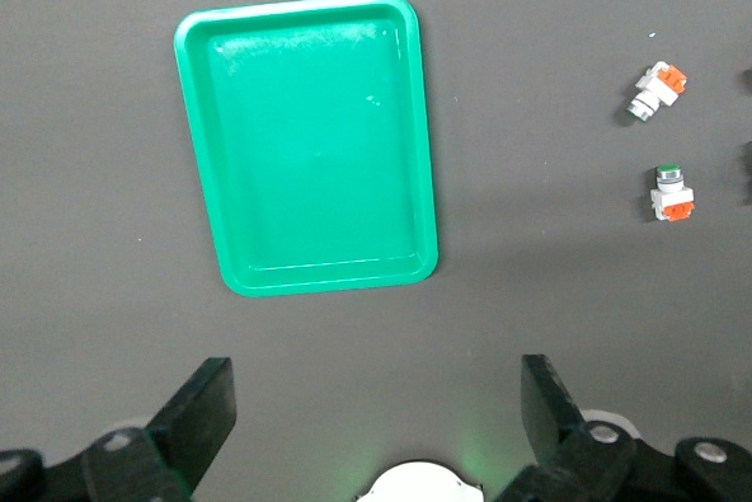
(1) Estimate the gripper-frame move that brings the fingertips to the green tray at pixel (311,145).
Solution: left: 106 millimetres, up: 92 millimetres and forward: 426 millimetres
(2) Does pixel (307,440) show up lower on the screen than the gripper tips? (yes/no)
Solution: yes
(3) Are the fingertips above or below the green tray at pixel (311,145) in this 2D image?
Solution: below
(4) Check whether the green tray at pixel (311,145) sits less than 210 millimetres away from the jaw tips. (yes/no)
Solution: no
